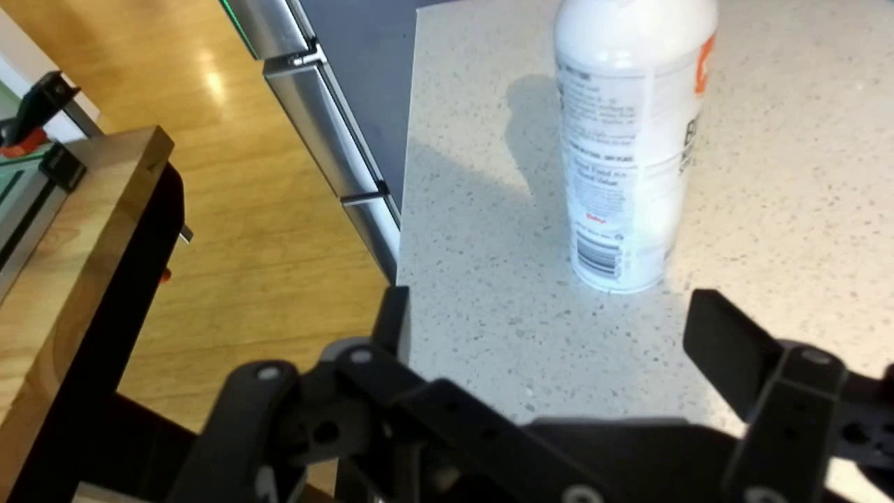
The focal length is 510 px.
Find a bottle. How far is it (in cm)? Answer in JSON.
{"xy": [634, 44], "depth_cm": 17.0}
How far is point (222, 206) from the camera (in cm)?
171.8
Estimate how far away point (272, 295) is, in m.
1.44
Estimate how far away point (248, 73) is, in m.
2.22
